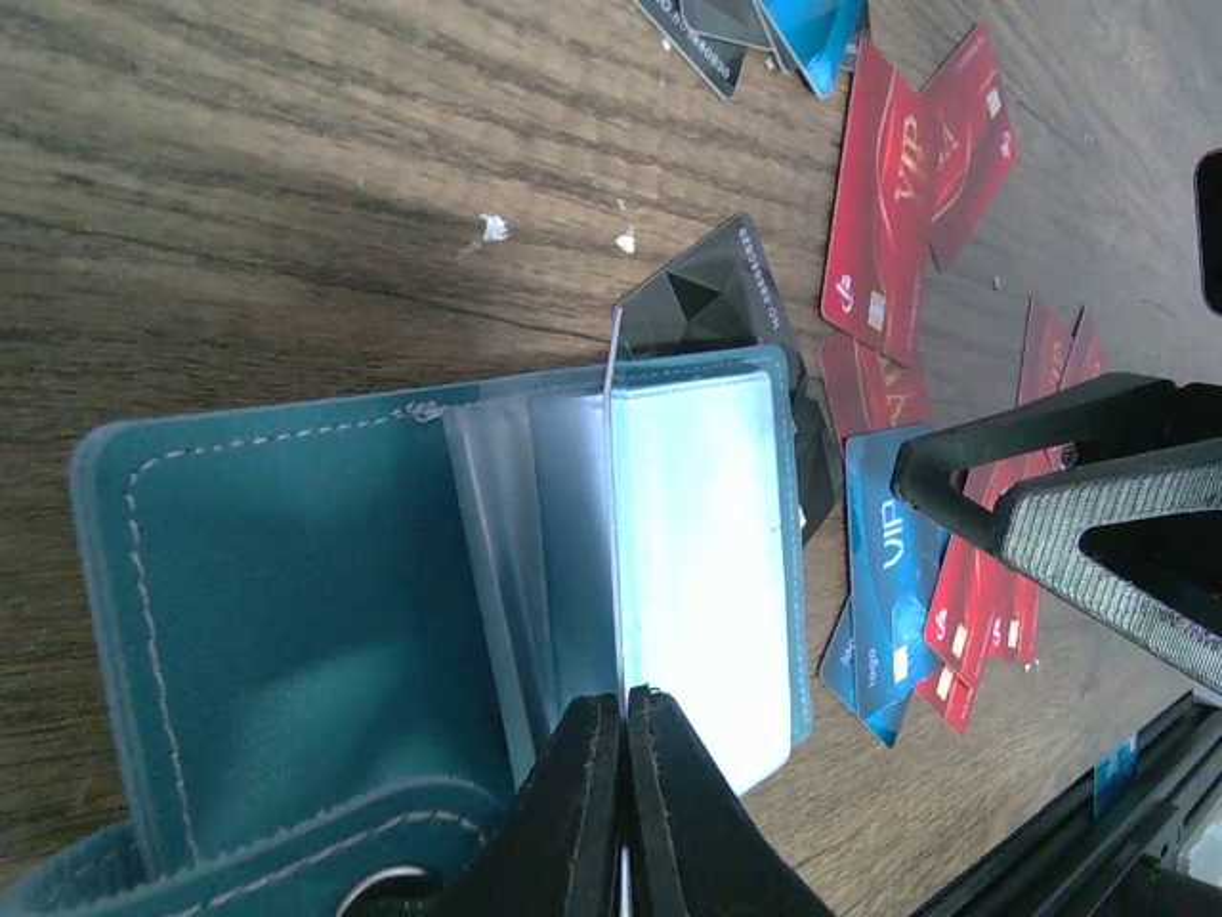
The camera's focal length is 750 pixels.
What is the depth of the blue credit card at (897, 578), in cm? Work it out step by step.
Real span: about 8.7 cm
Edges: (891, 430), (903, 697)
Span in pixels = sqrt((903 - 891)^2 + (697 - 430)^2) = 267 px
Depth = focal length * real span / span in pixels = 750 * 8.7 / 267 = 24.4 cm
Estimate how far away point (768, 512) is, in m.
0.169
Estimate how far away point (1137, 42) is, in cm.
39.7
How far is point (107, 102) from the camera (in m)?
0.097
